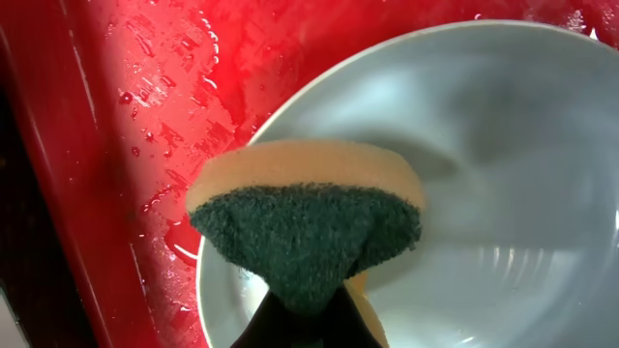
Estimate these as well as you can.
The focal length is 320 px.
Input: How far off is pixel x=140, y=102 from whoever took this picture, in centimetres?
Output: 10.8 cm.
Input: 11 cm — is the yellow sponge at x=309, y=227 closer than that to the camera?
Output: Yes.
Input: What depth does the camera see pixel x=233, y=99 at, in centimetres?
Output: 11.0 cm.
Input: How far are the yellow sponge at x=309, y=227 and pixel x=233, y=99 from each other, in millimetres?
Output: 62 mm.
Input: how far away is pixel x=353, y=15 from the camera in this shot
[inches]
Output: 4.1 in.
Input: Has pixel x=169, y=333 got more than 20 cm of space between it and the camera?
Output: No.
